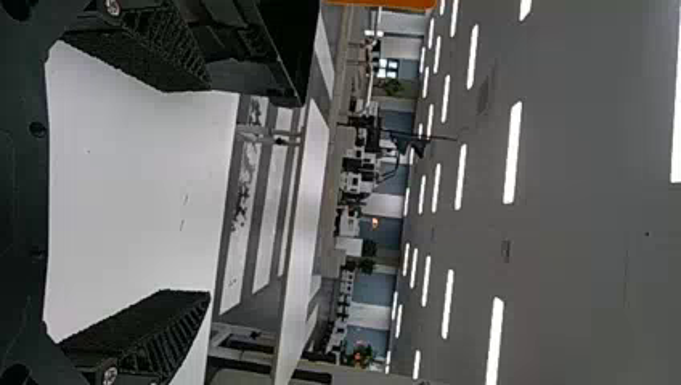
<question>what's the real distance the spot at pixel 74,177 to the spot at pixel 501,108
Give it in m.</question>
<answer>approx 5.522 m</answer>
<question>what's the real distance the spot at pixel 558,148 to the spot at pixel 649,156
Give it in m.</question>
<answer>approx 1.165 m</answer>
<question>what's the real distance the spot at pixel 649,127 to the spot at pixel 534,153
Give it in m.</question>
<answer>approx 1.610 m</answer>
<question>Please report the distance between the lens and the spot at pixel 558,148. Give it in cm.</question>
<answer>Around 330.9 cm.</answer>
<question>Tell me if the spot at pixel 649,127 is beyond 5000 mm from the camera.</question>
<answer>No.</answer>
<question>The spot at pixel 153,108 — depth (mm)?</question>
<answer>Around 405 mm.</answer>
